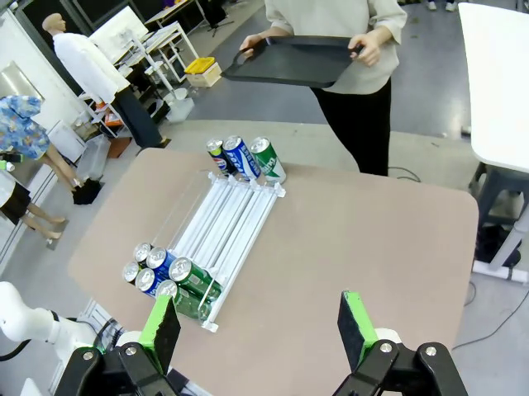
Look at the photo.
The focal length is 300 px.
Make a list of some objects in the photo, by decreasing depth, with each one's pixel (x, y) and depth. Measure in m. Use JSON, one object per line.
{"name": "white table", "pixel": [164, 15], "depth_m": 3.802}
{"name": "yellow container", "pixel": [199, 66], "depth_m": 3.224}
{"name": "white table", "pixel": [173, 31], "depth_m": 3.146}
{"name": "white bucket", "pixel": [180, 106], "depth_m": 3.042}
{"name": "mannequin", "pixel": [15, 200], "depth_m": 2.171}
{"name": "mannequin", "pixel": [18, 132], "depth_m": 2.078}
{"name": "mannequin", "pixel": [87, 64], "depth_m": 1.853}
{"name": "gray stool", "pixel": [498, 180], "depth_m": 1.030}
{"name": "white table", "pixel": [497, 47], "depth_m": 0.785}
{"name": "white can rack", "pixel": [224, 222], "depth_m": 0.766}
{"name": "blue soda can", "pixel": [235, 148], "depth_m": 0.736}
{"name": "green soda can", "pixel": [261, 148], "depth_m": 0.691}
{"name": "blue soda can", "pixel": [159, 260], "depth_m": 0.590}
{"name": "blue soda can", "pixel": [147, 280], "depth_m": 0.571}
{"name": "green soda can", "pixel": [186, 303], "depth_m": 0.555}
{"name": "green soda can", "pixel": [186, 274], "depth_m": 0.547}

